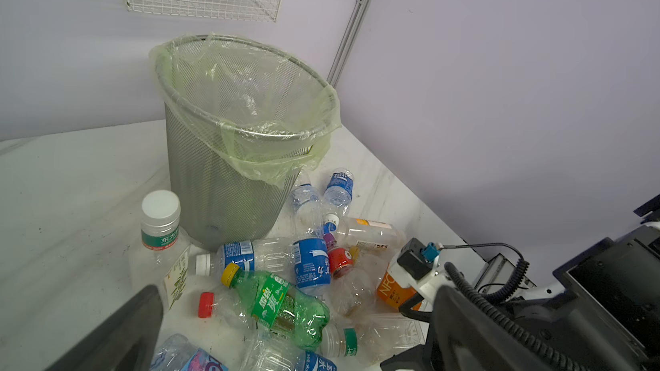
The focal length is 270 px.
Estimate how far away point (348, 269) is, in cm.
50.1
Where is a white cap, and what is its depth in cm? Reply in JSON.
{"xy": [201, 259], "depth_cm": 42.9}
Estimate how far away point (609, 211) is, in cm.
55.9
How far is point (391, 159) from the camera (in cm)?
92.6
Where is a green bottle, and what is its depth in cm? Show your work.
Pixel: (284, 309)
Edge pixels: (222, 273), (322, 330)
Apparent size = √((322 − 222)² + (330 − 273)²) = 115 px
Actual size ≈ 16.1 cm
Depth = focal length × actual size ÷ apparent size = 270 × 16.1 ÷ 115 = 37.8 cm
